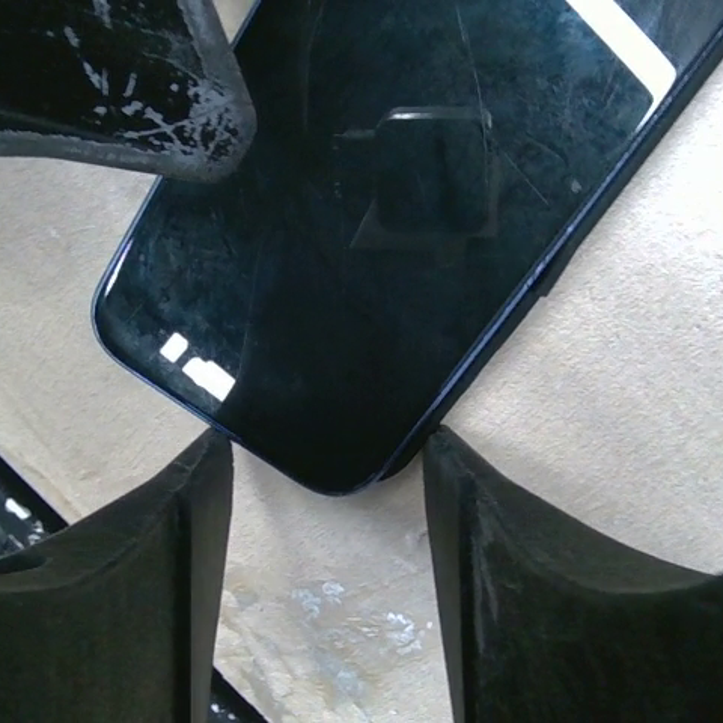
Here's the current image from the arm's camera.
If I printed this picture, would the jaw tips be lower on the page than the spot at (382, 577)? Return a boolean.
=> False.
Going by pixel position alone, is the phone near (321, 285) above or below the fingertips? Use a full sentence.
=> The phone near (321, 285) appears above the fingertips in the photo.
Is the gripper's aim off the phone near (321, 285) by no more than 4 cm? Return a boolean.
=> true
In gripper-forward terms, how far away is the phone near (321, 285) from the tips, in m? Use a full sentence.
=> Along the gripper's pointing direction, the phone near (321, 285) lies ahead of the fingertips by 0.021 m.
